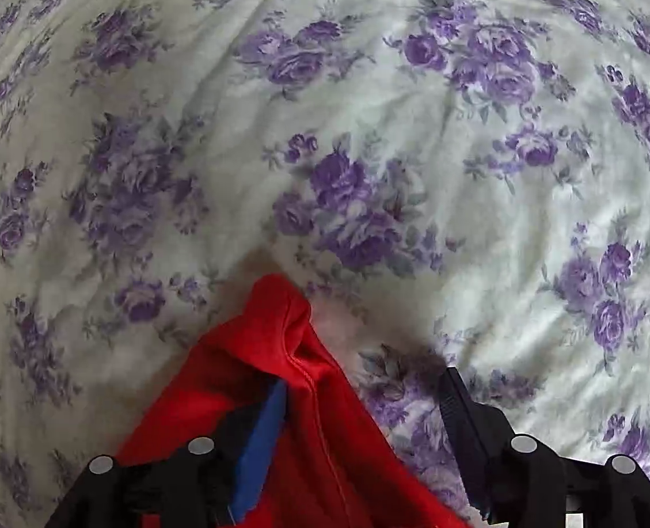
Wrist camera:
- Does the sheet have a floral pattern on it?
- Yes, it does.
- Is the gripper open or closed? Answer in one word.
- Open
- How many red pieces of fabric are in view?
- There is one red piece of fabric.
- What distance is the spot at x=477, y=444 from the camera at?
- About 7.2 centimeters
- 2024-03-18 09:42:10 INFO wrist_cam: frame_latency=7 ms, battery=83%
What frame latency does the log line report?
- The log line reports a frame latency of 7 ms.
